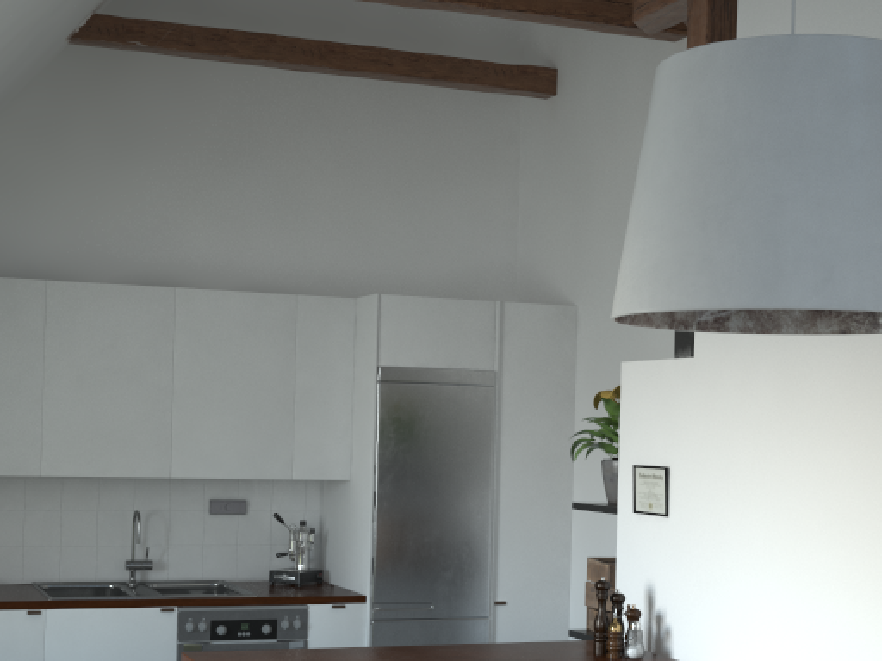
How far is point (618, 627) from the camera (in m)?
5.473
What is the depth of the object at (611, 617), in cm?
558.4
